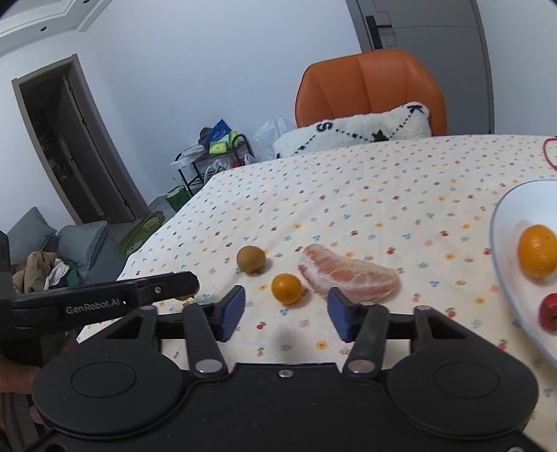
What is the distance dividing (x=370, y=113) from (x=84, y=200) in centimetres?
338.8

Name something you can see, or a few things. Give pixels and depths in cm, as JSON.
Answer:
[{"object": "brown fruit", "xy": [251, 259], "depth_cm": 23.9}, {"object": "pomelo segment", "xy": [348, 275], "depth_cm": 18.3}, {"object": "white bowl", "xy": [505, 223], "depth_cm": 14.7}]

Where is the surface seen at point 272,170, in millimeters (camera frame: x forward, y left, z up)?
(448, 24, 104)

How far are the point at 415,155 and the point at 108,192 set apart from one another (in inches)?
119.82

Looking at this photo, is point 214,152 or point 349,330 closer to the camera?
point 349,330

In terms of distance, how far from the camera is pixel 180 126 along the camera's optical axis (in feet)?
6.712

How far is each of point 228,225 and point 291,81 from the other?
5.350 ft

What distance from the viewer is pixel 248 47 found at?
4.906ft

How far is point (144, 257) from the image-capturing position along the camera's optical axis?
0.340 m

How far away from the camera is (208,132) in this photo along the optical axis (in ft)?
6.352

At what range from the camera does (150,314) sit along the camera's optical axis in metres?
0.080

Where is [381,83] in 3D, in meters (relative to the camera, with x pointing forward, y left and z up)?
(0.704, -0.309, 0.475)

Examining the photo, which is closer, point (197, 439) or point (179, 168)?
point (197, 439)

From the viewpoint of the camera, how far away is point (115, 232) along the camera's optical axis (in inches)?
99.44

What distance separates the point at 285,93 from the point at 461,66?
1258 mm

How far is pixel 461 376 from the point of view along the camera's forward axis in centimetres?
4.5

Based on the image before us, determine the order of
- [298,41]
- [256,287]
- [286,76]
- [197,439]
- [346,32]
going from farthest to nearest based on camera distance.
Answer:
[286,76] > [298,41] > [346,32] > [256,287] > [197,439]

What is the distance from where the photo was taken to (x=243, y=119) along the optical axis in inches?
74.02
